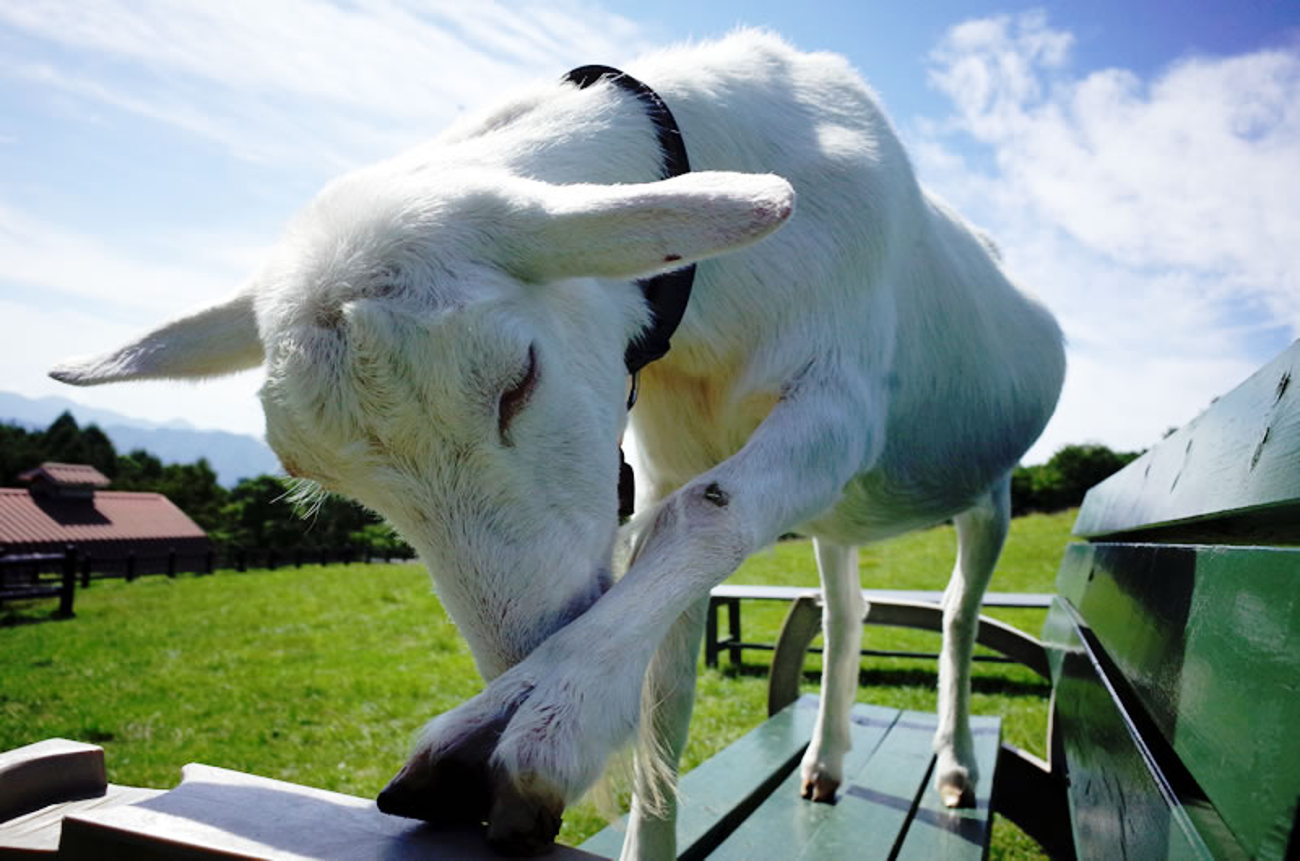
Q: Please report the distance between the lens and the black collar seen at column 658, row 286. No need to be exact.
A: Roughly 70 centimetres.
